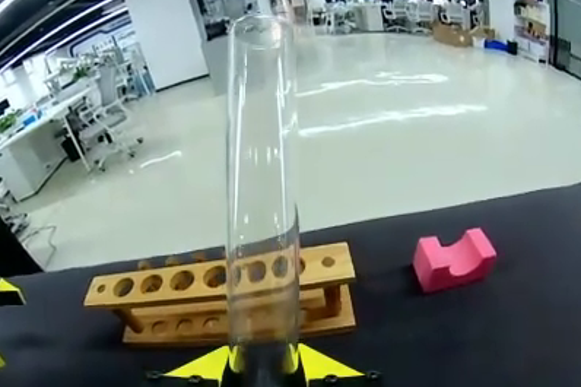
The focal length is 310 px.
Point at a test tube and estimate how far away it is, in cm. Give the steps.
Position in the image: (260, 100)
Opposite edges: (228, 281), (298, 281)
Size in pixels = 298 - 228 = 70 px
Actual size: about 2.2 cm
Distance = focal length * actual size / size in pixels = 310 * 2.2 / 70 = 9.7 cm
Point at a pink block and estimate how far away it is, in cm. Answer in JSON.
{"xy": [462, 262], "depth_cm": 27.1}
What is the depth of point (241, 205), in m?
0.095
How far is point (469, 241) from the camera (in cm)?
27.2
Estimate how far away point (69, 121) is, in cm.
271.0
